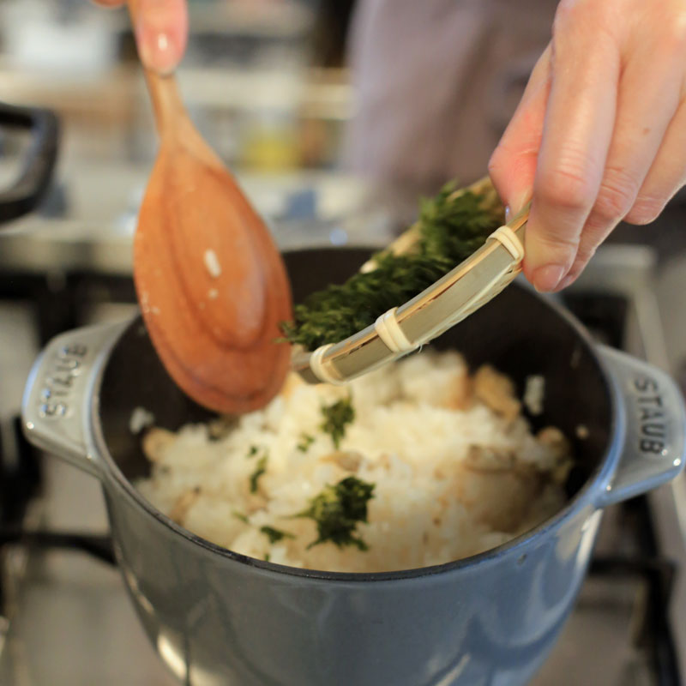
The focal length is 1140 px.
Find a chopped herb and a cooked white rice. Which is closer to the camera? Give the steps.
Chopped herb: at (400, 272), depth ≈ 37.1 cm
Cooked white rice: at (391, 447), depth ≈ 42.2 cm
Depths: 37.1 < 42.2
Closer: chopped herb
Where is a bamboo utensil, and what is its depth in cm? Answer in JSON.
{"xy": [423, 307], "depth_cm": 30.0}
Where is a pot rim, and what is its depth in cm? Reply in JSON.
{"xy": [395, 574], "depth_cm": 30.4}
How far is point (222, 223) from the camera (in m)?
0.423
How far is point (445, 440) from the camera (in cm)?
42.0
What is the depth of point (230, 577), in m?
0.312
